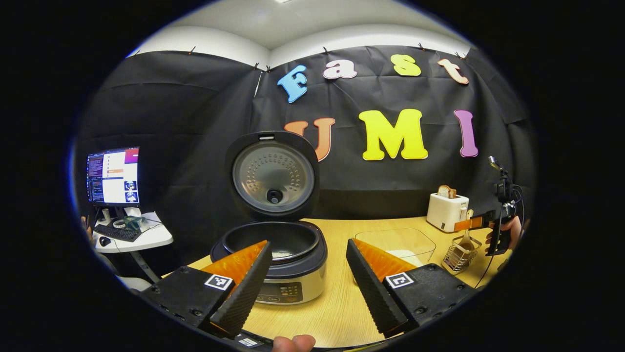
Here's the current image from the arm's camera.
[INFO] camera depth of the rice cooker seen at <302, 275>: 17.0 centimeters
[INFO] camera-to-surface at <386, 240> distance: 48.0 centimeters
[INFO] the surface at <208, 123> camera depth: 75.9 centimeters
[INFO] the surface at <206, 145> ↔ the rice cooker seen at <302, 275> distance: 93.5 centimeters
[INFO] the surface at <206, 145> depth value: 76.3 centimeters
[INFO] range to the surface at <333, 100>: 79.8 centimeters
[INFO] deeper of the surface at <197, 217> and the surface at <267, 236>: The surface at <197, 217>
